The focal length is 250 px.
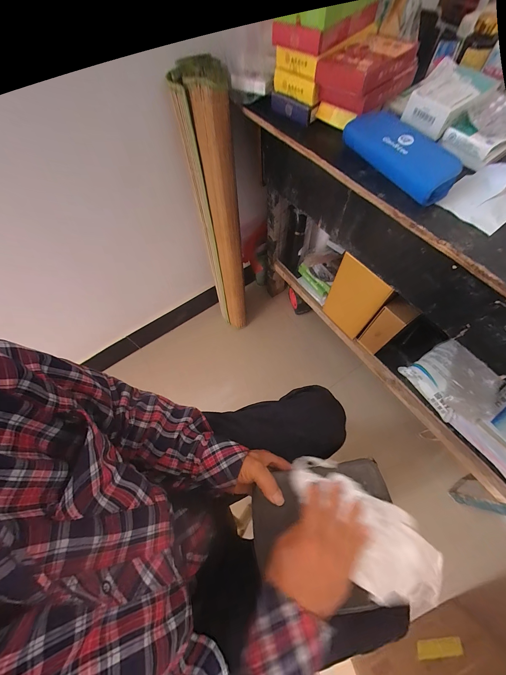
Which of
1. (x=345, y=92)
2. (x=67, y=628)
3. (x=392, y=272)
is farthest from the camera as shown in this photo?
(x=392, y=272)

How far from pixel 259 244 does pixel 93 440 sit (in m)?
0.811

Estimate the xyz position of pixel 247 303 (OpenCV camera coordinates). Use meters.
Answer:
(-0.023, -0.158, 1.179)

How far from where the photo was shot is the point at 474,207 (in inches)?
13.62

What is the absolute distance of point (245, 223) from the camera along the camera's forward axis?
0.880 m

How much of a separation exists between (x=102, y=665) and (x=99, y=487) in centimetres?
12.5

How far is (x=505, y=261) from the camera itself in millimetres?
308

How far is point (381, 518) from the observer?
1.053 feet

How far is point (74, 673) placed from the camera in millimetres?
184

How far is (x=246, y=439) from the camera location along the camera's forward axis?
432 millimetres

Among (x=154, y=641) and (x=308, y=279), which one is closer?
(x=154, y=641)

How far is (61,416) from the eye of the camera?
257mm

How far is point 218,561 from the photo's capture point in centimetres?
46.4

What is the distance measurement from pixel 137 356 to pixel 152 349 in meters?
0.066

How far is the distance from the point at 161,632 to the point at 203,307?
98.3 cm

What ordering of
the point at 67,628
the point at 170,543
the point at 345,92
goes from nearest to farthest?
the point at 67,628 < the point at 170,543 < the point at 345,92

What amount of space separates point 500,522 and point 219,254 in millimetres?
1185

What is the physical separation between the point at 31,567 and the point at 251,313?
1049 mm

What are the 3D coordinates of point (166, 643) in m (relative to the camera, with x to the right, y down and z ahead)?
(-0.083, 0.292, 0.240)

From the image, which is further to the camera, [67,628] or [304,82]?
[304,82]

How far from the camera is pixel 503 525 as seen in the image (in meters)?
0.754

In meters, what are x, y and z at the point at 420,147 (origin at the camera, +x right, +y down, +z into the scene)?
(0.235, -0.267, 0.353)
